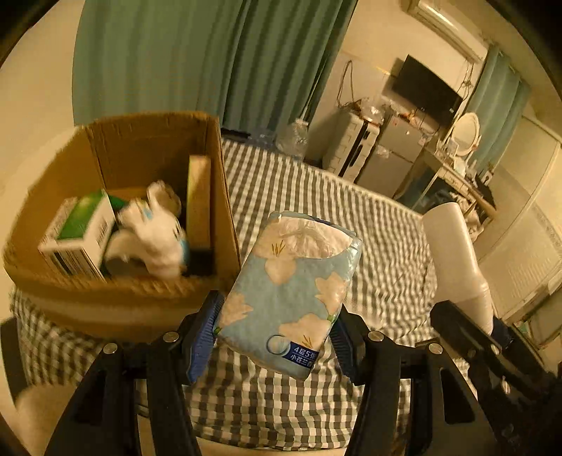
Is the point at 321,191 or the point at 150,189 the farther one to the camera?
the point at 321,191

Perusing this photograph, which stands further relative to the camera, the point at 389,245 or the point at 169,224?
the point at 389,245

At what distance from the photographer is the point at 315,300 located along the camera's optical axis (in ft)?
0.291

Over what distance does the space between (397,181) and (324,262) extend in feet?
6.161

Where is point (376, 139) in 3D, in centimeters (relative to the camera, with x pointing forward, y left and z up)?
(139.2, -79.9, 77.0)

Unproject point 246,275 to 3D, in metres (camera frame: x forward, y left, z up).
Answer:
(0.100, 0.012, -0.017)

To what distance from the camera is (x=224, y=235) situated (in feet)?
0.547

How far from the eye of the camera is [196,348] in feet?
0.232

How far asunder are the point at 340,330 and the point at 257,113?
206.3cm

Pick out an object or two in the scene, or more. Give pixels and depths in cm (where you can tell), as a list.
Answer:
- green-and-white carton (81,235)
- cardboard box (148,196)
- blue floral tissue pack (292,284): 9.3 cm
- checked bedspread (369,228): 43.5 cm
- flat yellow-green pack (198,200): 21.2 cm

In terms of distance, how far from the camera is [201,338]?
77 mm

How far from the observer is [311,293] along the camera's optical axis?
9.0 cm

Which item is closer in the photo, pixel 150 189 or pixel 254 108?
pixel 150 189

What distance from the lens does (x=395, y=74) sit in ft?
3.938

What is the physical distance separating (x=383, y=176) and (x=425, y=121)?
0.767 metres

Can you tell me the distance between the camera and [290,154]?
145.9 cm

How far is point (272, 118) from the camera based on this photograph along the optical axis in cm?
177.8

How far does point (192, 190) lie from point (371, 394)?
222mm
